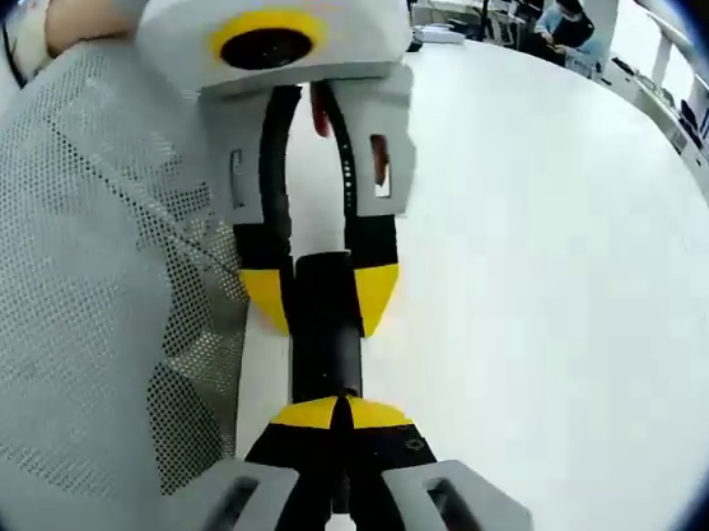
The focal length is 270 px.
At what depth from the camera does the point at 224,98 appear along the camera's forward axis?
0.095 metres

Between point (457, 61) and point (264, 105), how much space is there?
0.460m

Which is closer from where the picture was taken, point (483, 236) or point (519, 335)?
point (519, 335)

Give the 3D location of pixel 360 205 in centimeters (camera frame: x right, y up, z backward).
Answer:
(0.3, 2.8, -12.5)

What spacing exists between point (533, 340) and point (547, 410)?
0.050m

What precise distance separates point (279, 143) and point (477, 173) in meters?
0.176

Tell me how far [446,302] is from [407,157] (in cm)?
9.5

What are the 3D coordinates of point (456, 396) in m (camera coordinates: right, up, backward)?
(0.061, -0.076, -0.136)

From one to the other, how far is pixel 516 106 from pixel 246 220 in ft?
1.248

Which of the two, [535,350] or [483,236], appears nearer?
[535,350]

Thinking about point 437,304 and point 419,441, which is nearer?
point 419,441

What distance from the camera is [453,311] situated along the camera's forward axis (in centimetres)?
16.1

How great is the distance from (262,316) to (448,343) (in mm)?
120

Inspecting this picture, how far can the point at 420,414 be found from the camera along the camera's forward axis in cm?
13.4

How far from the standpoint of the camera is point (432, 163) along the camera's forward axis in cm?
22.4

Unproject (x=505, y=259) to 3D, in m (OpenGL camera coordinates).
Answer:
(0.111, 0.006, -0.175)

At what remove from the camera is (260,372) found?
0.497ft

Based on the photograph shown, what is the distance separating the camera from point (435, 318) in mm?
160

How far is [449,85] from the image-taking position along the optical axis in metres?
0.304

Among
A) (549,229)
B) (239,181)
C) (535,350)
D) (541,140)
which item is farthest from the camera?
(541,140)

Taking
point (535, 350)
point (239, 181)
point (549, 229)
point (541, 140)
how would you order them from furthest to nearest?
point (541, 140), point (549, 229), point (535, 350), point (239, 181)

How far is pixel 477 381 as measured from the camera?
0.139m

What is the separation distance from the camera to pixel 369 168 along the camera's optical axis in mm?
118
